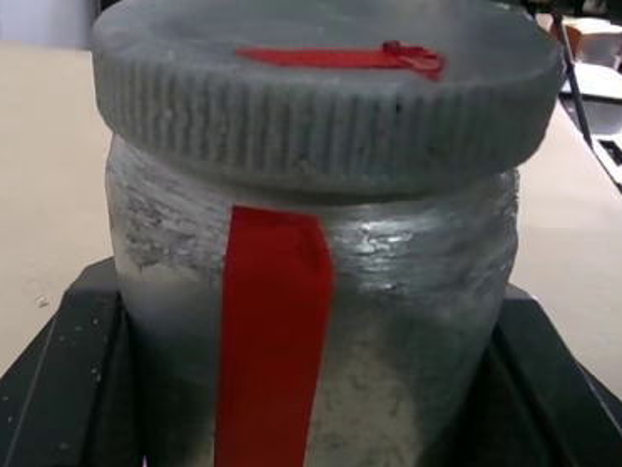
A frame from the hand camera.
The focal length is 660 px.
From where this photo was taken, how far away is the spot at pixel [208, 243]? Around 59mm
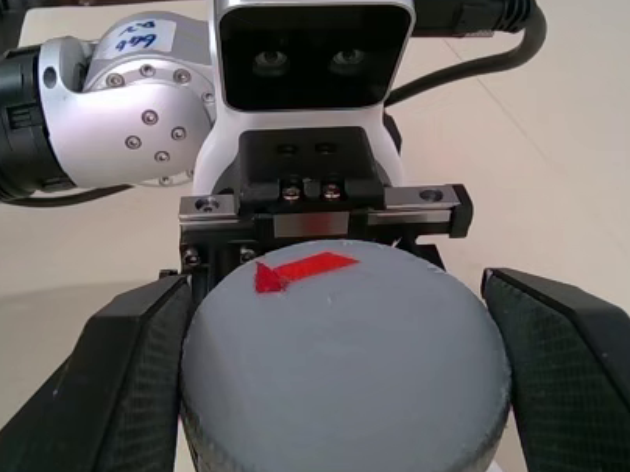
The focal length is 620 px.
From where this photo was taken, how far away is the lid seen at [340, 377]? Around 86mm
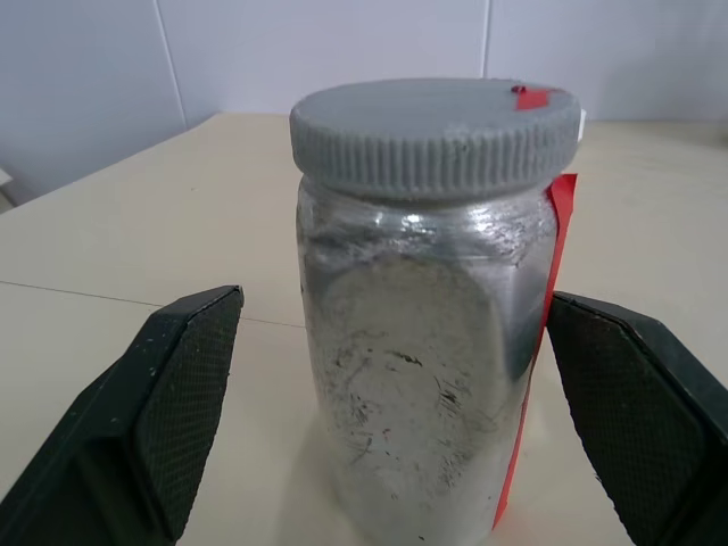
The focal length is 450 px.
From where this photo was taken, how far away is the jar seen at [427, 375]? Around 83mm
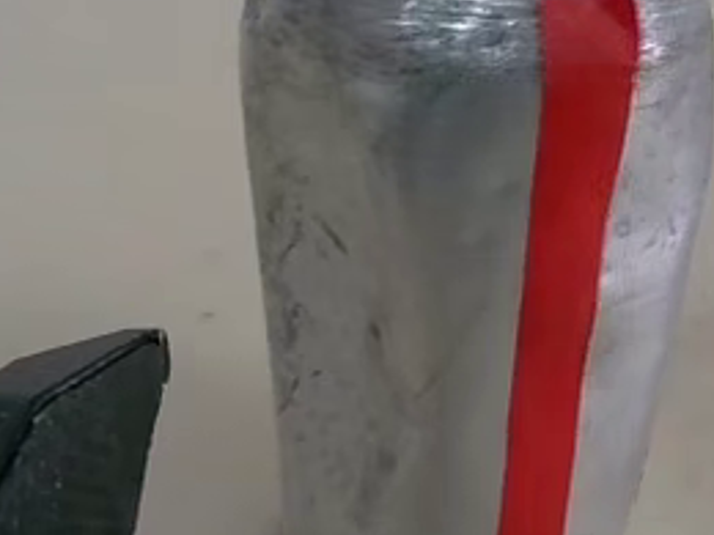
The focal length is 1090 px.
From where this photo was taken, how far away is the jar seen at [476, 305]? Around 108mm
